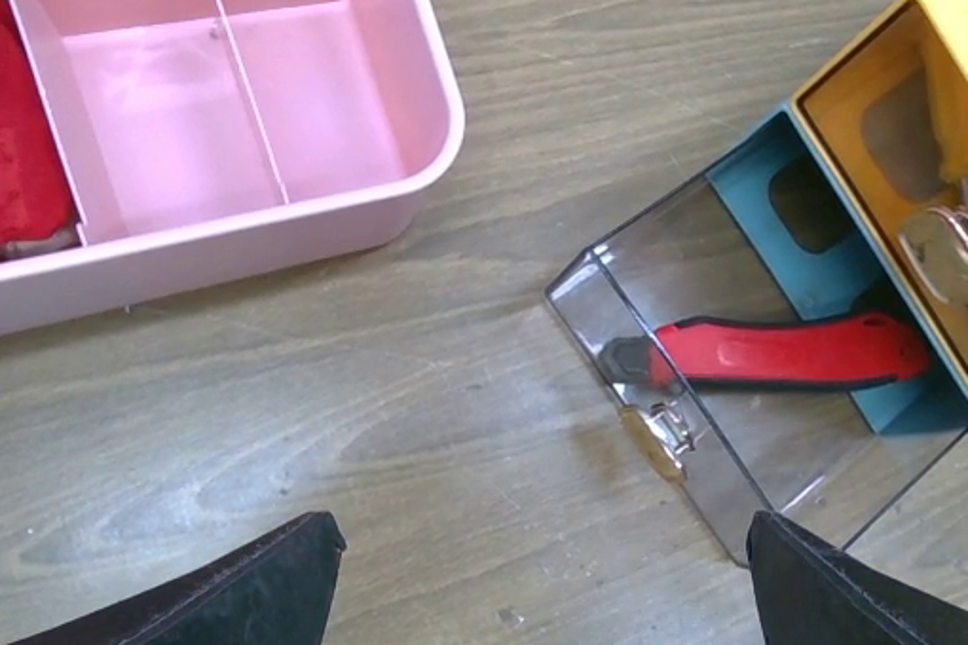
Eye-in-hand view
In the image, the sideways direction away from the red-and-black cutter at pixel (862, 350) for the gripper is left.
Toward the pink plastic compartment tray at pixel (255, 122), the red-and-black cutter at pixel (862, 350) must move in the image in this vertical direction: up.
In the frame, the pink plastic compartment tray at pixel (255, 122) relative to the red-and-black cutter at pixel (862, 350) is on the left.
